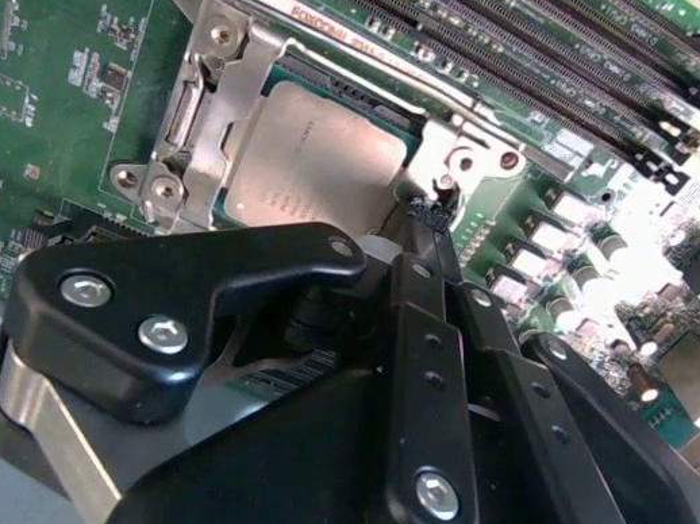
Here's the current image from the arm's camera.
The point at column 592, row 328 is how far from the camera? -> The point at column 592, row 328 appears at a camera distance of 177 millimetres.
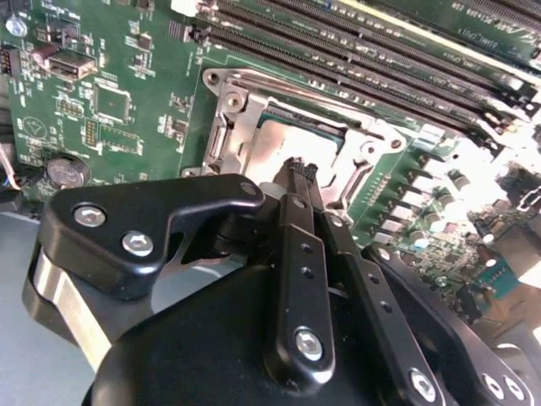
The point at column 426, row 261 is how far from the camera? -> The point at column 426, row 261 appears at a camera distance of 215 millimetres.
